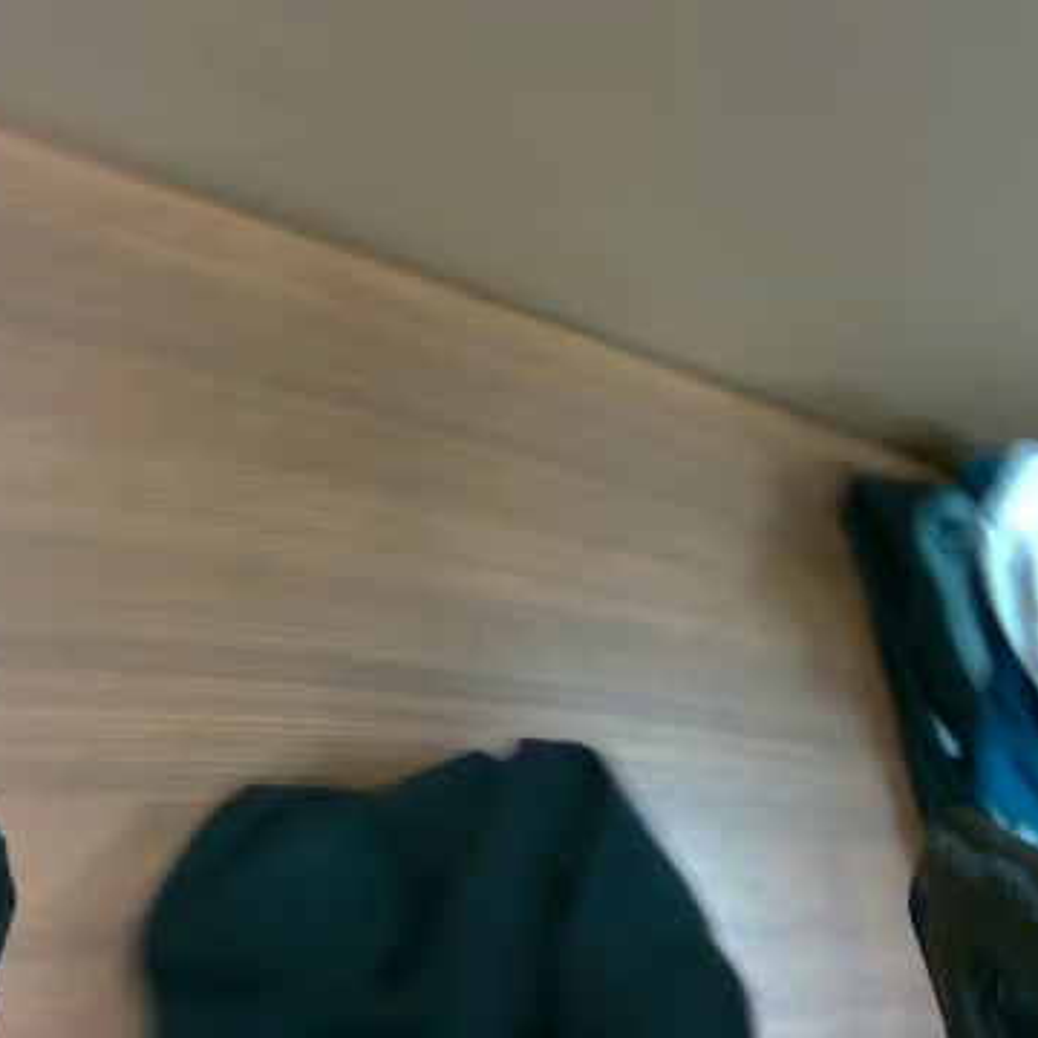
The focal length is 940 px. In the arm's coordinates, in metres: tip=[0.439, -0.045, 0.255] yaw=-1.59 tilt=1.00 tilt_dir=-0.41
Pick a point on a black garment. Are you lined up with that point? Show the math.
Black garment: at (462, 903)
Going straight down, the gripper lands at: (41, 919)
Offset right in the image ≈ 0.124 m
Offset up in the image ≈ 0.007 m
Image right, in the arm's axes = (cos(yaw), sin(yaw)) = (cos(-1.59), sin(-1.59)) = (-0.019, -1.000)
Image up, in the arm's axes = (-sin(yaw), cos(yaw)) = (1.000, -0.019)
Move = offset right × image right + offset up × image up = 0.124 × (-0.019, -1.000) + 0.007 × (1.000, -0.019) = (0.005, -0.124) m
Goal = tip + move = (0.439, -0.045) + (0.005, -0.124) = (0.444, -0.169) m
Distance to move = √(0.005² + (-0.124)²) = 0.124 m
Lined up (within 0.02 m)? 0.124 ≥ 0.02, so no
